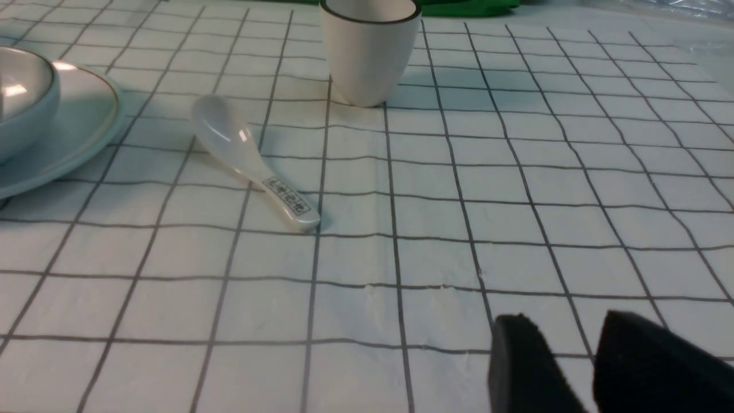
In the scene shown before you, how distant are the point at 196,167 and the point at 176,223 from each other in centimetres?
5.6

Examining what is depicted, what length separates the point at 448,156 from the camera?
0.391 meters

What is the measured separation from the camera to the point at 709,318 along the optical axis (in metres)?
0.292

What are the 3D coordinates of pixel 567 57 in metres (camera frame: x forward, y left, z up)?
(0.538, -0.195, 0.164)

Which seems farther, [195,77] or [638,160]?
[195,77]

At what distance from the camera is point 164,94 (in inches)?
16.87

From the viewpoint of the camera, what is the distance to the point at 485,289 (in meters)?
0.297

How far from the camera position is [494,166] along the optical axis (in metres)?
0.386

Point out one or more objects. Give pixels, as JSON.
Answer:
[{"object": "bowl", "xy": [22, 109]}]

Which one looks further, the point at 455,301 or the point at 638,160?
the point at 638,160

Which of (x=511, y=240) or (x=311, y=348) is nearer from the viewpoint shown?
(x=311, y=348)

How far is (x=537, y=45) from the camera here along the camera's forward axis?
0.556 metres

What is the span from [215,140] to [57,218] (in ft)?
0.355

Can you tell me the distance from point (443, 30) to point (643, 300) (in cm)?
37.6

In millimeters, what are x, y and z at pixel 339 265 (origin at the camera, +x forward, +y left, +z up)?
(303, 22, -29)

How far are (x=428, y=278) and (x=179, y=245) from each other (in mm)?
146

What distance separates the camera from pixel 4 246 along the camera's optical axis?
29.5cm

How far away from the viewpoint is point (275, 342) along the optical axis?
26.2 centimetres
